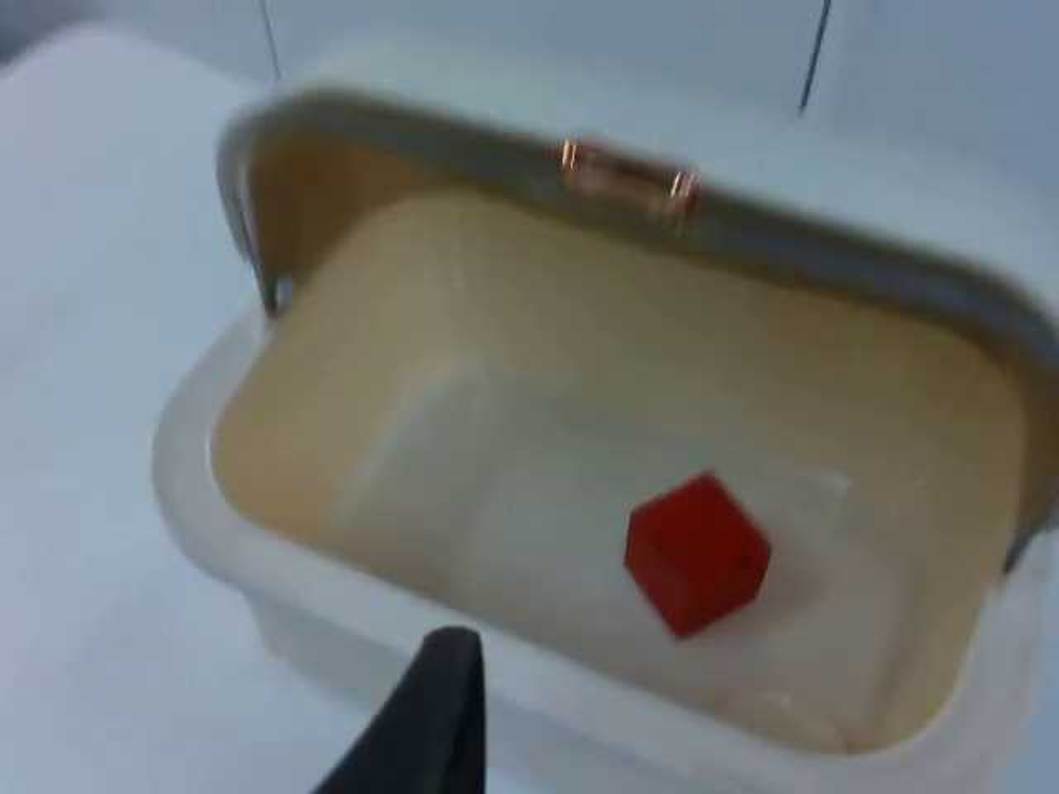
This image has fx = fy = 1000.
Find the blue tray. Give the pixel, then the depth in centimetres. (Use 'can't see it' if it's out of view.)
can't see it
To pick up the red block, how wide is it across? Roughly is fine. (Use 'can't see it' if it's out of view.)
About 7 cm, judging by the image.
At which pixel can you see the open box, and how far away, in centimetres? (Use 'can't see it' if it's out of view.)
[300, 564], 38 cm
